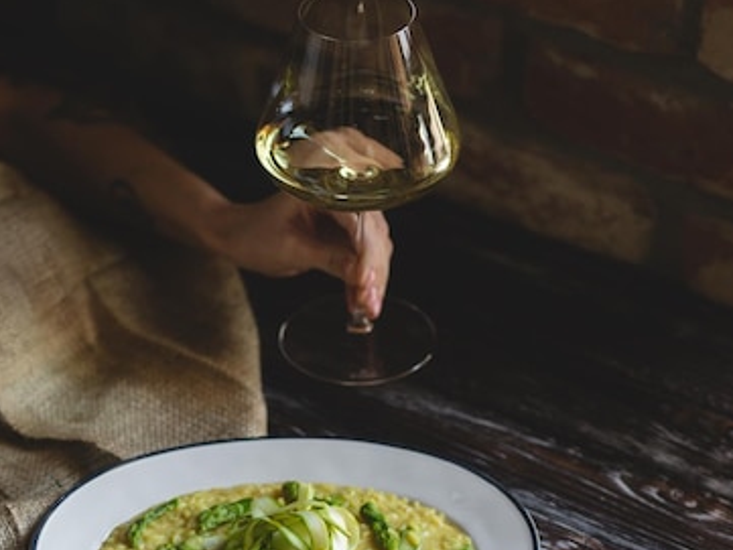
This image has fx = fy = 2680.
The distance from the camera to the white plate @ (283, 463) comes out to 1.60 metres.
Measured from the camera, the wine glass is 1.60 metres away.
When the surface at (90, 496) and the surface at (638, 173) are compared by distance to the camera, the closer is the surface at (90, 496).
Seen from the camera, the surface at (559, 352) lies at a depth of 1.77 metres.
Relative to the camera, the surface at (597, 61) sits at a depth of 1.79 metres.
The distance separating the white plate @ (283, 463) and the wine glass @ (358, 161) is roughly 0.19 metres.
